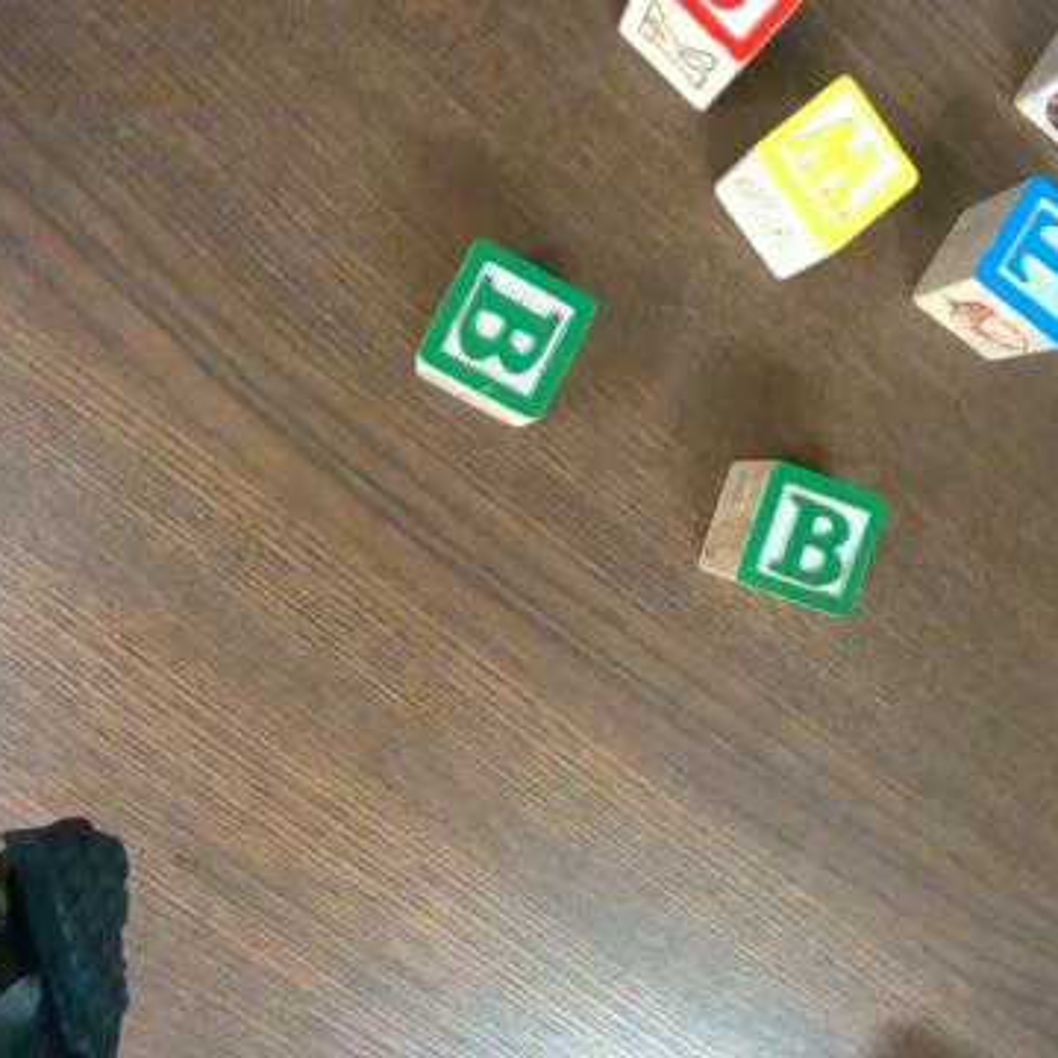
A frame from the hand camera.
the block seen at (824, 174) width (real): 4.0 cm
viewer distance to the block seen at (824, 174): 21.6 cm
